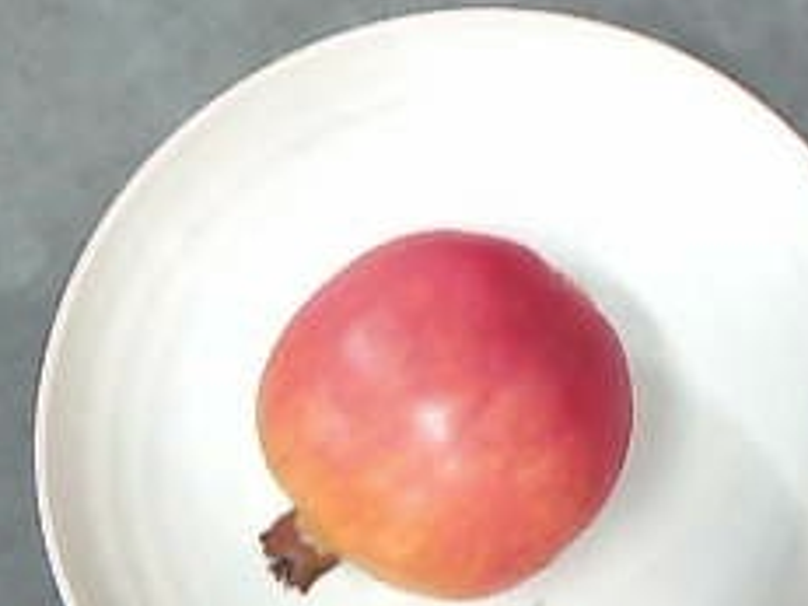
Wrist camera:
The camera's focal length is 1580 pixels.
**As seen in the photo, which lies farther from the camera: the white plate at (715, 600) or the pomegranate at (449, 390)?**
the white plate

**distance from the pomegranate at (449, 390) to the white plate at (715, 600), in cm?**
9.3 cm

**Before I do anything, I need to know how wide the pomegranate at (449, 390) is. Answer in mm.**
80 mm

